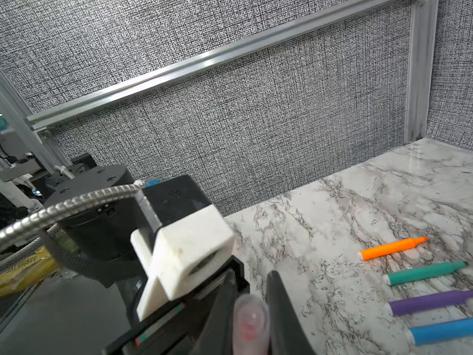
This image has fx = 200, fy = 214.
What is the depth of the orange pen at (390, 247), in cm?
34.9
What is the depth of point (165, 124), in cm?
53.1
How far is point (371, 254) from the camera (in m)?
0.353
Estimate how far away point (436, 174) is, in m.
0.476
